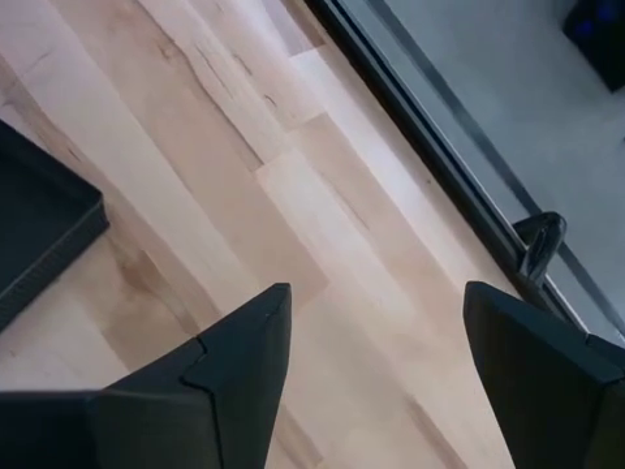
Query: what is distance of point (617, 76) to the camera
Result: 2.02 metres.
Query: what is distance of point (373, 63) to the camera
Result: 0.36 metres.
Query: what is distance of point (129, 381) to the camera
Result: 0.06 metres.
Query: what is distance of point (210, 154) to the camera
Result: 0.30 metres.
